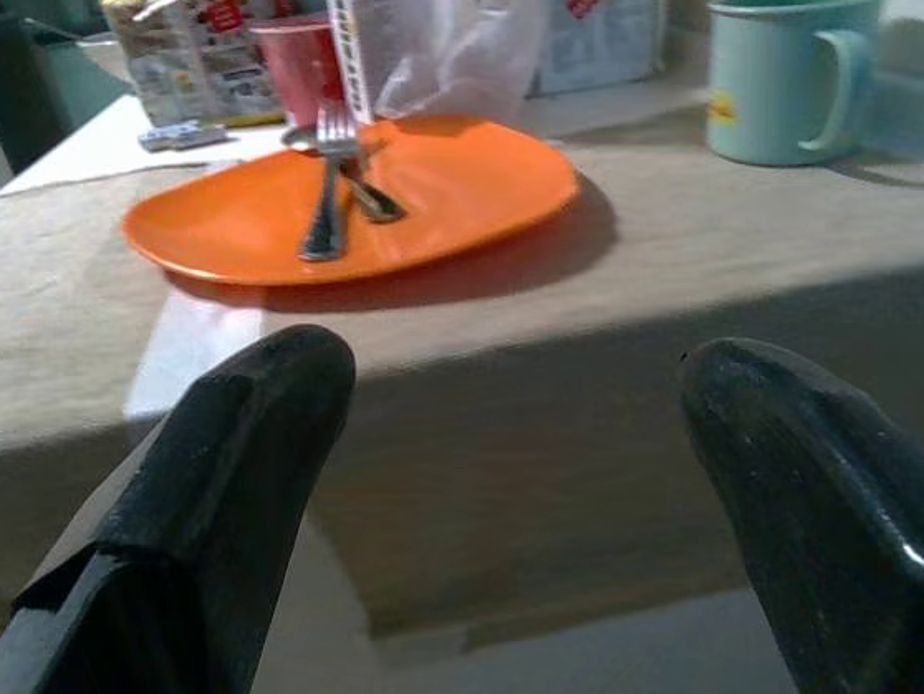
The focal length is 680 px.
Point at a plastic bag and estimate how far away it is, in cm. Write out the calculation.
Pixel: (474, 22)
Edges: (401, 6), (543, 36)
Size in the image = √((543 - 401)² + (36 - 6)²) = 145 px
Actual size ≈ 9.6 cm
Distance = focal length · actual size / size in the image = 680 · 9.6 / 145 = 45.0 cm
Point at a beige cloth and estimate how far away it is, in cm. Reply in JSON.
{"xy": [514, 487], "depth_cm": 27.6}
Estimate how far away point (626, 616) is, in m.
0.347
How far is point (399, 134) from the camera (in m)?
0.454
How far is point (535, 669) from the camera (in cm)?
36.4
